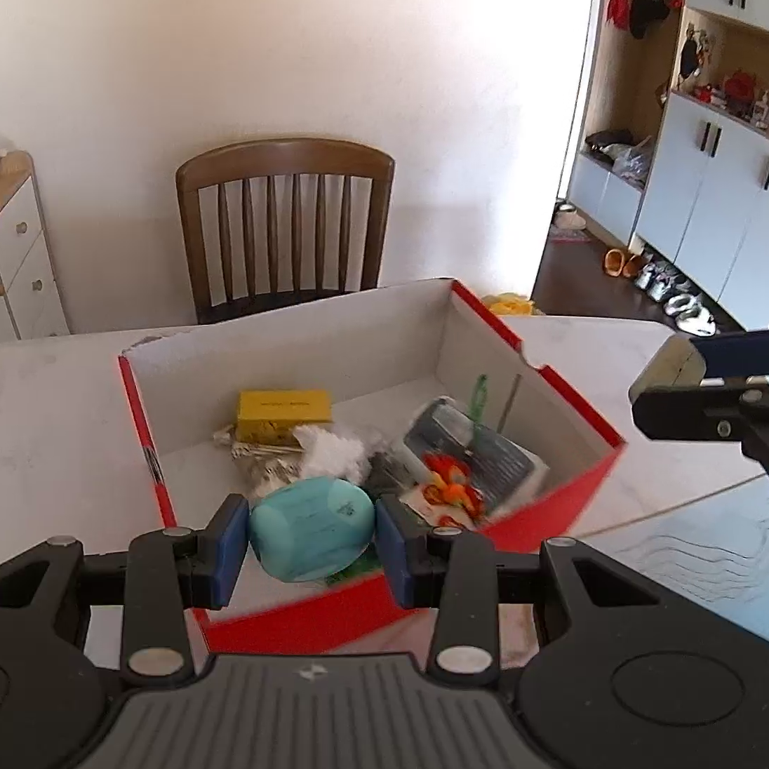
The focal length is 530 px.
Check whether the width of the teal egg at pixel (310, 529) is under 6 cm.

yes

